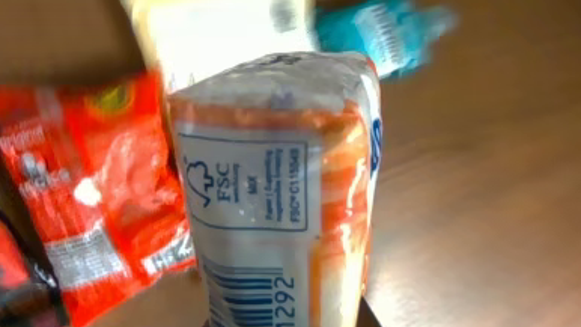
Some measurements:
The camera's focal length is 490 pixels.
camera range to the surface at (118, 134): 30.0 centimeters
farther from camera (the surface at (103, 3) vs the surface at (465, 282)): The surface at (465, 282)
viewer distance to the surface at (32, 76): 31.7 centimeters
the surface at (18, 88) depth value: 30.0 centimeters
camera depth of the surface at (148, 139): 31.0 centimeters
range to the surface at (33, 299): 30.0 centimeters
